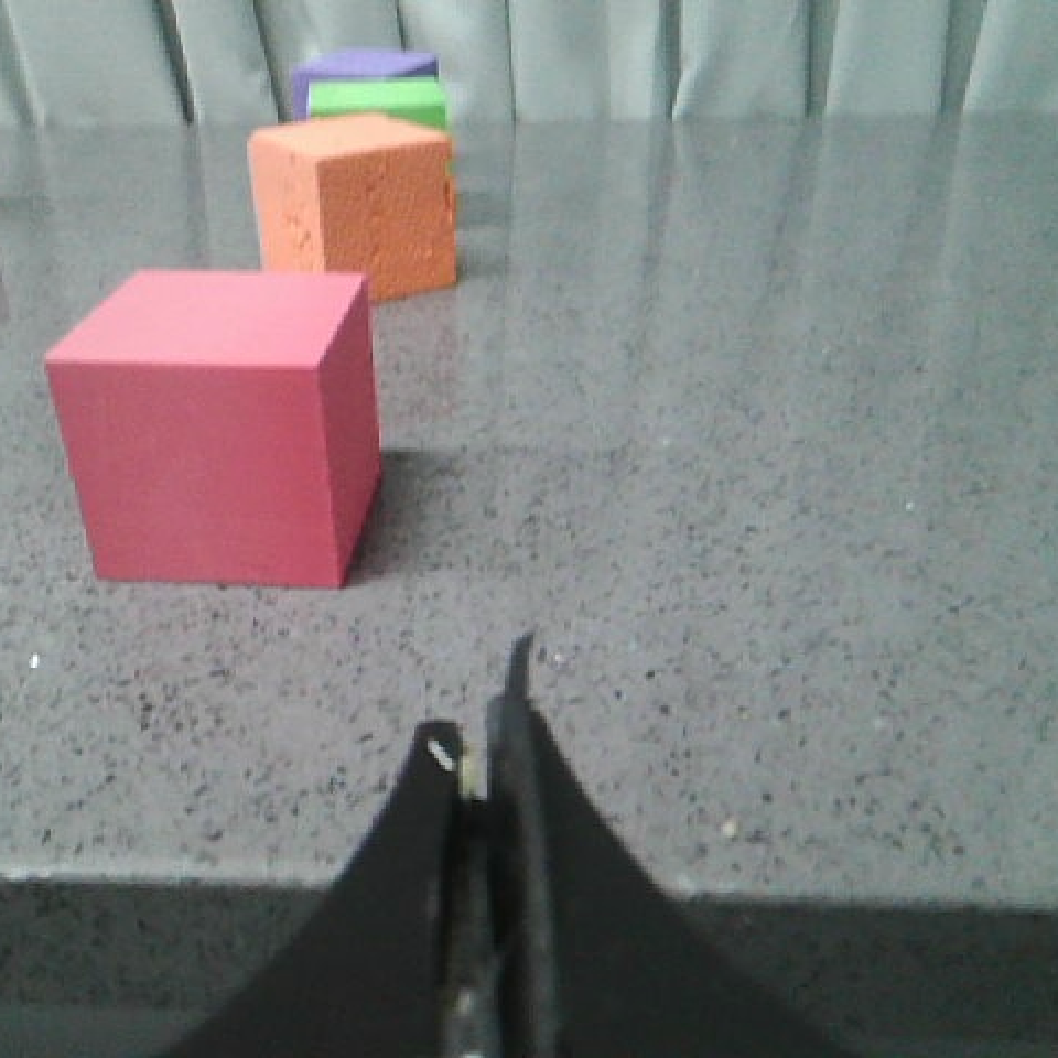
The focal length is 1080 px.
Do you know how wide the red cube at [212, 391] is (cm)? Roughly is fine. Approximately 8 cm.
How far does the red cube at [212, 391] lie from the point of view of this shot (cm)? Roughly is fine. About 24 cm from the camera.
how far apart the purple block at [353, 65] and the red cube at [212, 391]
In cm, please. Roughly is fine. I get 40 cm.
